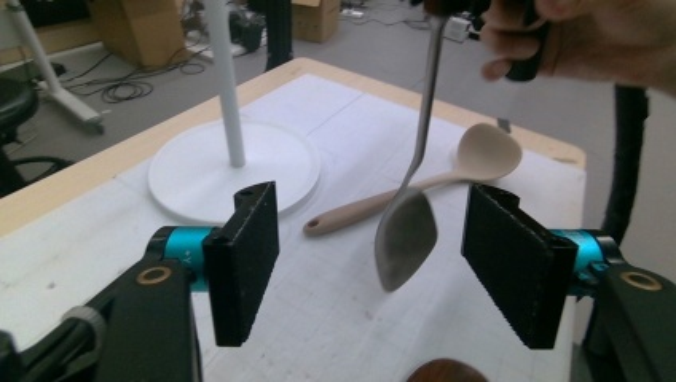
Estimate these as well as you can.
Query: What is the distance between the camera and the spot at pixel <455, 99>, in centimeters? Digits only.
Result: 203.9
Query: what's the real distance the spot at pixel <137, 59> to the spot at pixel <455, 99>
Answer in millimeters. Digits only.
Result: 1844
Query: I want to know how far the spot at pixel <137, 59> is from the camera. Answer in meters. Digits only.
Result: 1.956
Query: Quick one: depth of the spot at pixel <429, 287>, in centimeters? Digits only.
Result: 33.6
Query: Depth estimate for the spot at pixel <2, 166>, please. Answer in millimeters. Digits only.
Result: 971
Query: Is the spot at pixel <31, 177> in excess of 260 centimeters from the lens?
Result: nope
